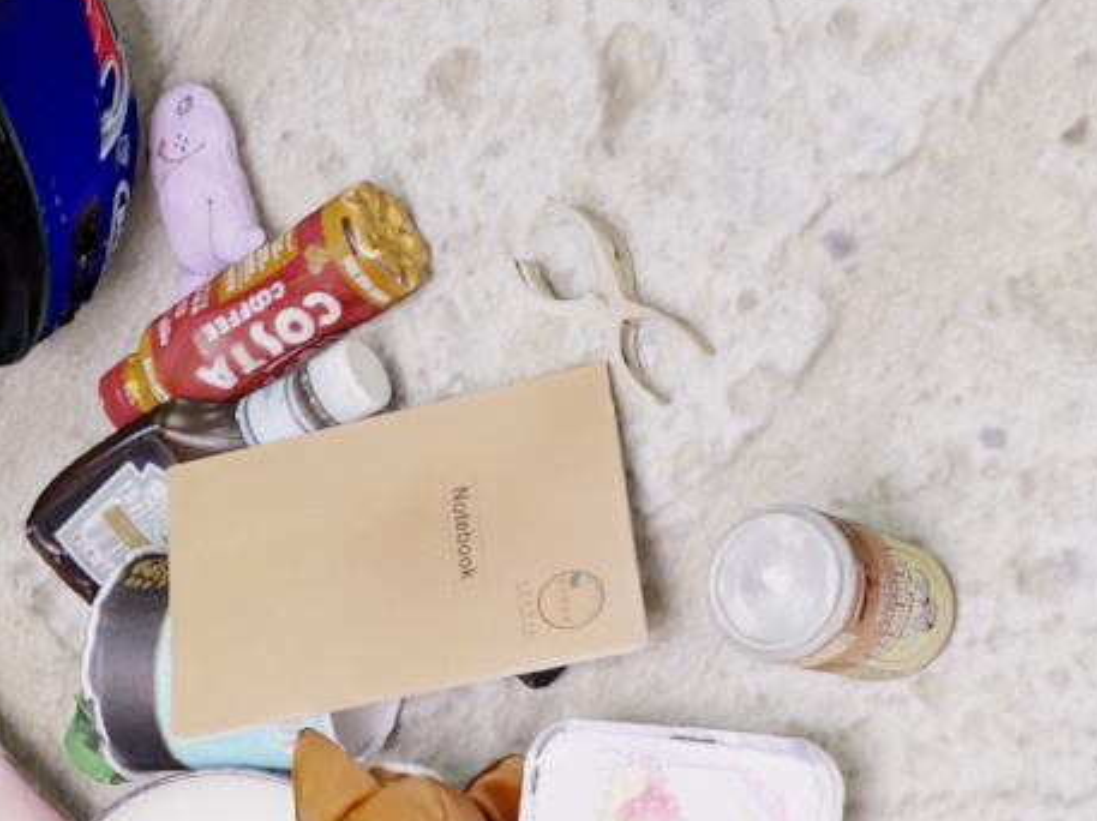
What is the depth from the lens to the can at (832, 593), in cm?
83.5
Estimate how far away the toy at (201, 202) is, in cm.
109.2
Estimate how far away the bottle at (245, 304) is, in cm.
105.1
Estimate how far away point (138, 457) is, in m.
1.030
